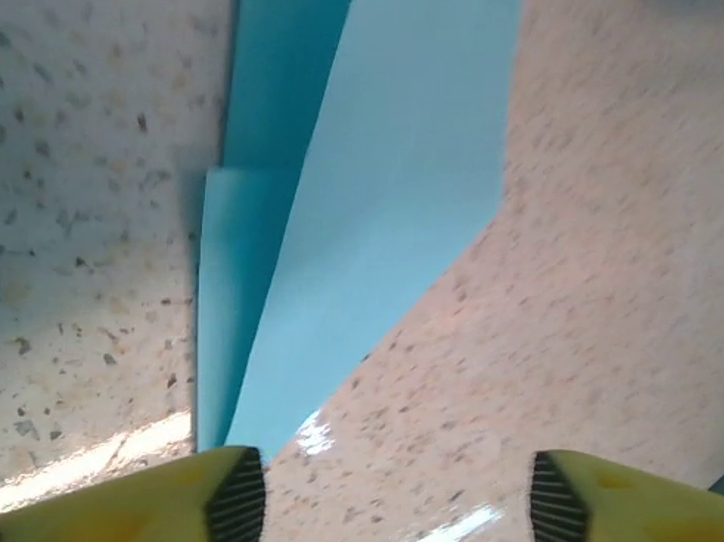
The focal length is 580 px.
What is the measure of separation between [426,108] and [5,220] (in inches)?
4.30

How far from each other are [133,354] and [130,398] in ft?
0.035

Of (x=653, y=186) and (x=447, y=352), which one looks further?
(x=653, y=186)

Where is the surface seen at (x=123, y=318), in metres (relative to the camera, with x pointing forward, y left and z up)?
(0.132, 0.054, -0.011)

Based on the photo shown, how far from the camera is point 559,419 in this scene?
0.229 meters

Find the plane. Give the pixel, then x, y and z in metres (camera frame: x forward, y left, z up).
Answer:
(375, 206), at (0.162, -0.004, 0.018)

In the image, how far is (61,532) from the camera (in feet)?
0.220

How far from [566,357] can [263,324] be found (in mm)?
133

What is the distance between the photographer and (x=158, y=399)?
0.139 meters

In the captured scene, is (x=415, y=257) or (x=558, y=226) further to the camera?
(x=558, y=226)

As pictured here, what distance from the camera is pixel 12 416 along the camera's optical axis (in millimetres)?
123

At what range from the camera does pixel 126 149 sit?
12.6 cm

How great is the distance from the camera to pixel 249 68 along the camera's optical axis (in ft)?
0.449

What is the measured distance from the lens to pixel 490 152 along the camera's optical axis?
18.4 centimetres

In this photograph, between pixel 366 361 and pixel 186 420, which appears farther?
pixel 366 361

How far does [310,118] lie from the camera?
0.148 meters

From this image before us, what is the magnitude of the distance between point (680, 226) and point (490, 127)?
13.2 centimetres

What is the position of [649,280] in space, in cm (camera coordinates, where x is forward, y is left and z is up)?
(24.9, -12.8, -0.4)
